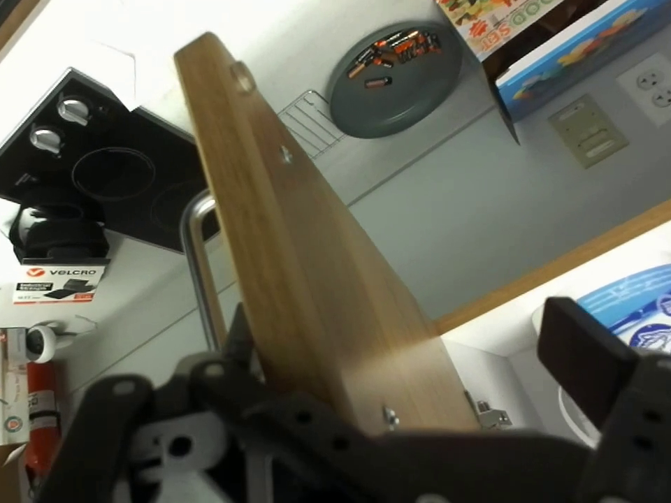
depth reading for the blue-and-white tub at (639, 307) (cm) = 52
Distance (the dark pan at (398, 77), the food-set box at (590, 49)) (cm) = 31
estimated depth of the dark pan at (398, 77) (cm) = 95
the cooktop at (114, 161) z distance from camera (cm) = 87
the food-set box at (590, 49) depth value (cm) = 79
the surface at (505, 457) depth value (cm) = 9
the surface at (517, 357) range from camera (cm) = 76
